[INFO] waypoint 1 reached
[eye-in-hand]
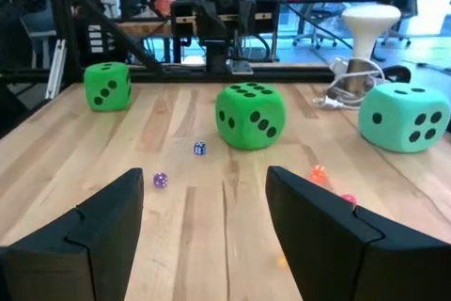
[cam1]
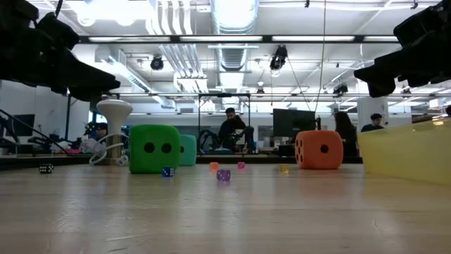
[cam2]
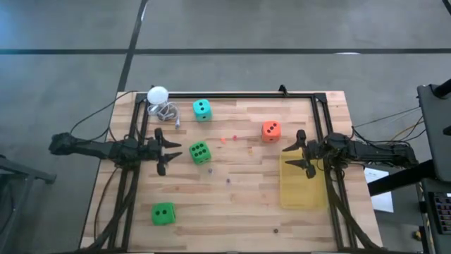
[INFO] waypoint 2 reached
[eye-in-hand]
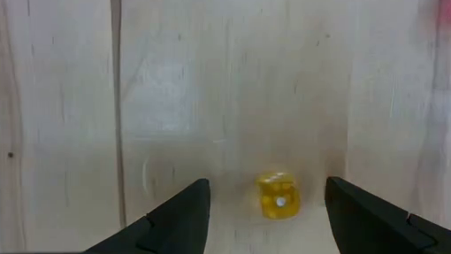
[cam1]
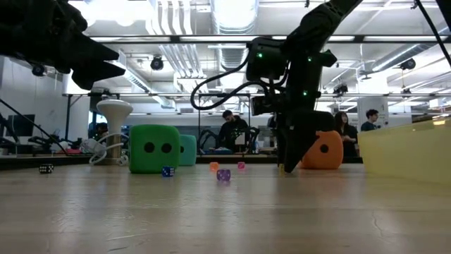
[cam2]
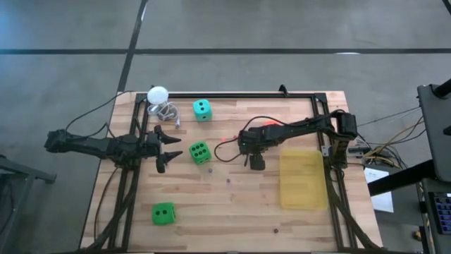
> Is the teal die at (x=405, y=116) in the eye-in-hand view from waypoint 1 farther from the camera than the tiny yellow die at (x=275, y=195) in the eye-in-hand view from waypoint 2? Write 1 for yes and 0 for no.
1
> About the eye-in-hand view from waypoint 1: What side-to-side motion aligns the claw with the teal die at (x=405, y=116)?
Right 11.2 inches.
